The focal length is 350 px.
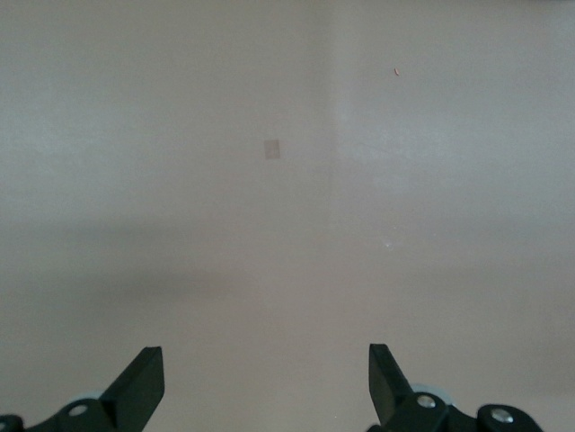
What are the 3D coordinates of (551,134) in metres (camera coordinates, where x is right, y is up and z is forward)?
(0.434, 0.142, 0.574)

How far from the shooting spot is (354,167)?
0.559 m

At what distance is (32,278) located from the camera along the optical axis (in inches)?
21.51

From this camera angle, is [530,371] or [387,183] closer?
[387,183]

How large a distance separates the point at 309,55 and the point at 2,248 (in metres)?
0.562

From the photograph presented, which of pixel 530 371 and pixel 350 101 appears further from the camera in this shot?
pixel 530 371

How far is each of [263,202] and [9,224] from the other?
0.394 m

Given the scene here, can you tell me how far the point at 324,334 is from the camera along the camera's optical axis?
593mm

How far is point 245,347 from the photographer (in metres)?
0.587

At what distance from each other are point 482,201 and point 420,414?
56.8 centimetres

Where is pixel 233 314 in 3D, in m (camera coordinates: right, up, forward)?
(-0.095, -0.157, 0.577)

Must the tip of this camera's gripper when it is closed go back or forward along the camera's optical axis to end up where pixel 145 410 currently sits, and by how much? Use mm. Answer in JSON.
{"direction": "back", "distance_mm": 34}

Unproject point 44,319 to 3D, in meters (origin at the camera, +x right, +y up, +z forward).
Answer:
(-0.396, -0.161, 0.556)

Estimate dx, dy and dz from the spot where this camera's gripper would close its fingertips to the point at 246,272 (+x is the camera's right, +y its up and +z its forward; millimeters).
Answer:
(-61, -23, 405)

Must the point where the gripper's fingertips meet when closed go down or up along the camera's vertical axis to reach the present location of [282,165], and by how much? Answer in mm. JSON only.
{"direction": "up", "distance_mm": 148}

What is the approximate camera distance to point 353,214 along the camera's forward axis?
569 millimetres

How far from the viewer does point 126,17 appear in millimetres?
506

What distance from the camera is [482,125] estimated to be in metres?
0.564

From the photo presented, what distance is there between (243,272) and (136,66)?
35.4 centimetres

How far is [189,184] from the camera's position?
54.4cm

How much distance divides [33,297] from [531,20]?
2.969ft

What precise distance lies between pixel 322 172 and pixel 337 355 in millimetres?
315

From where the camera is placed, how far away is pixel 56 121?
518 millimetres

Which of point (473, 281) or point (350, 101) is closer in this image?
point (350, 101)

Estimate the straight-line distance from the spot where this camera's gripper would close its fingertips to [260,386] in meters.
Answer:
0.490
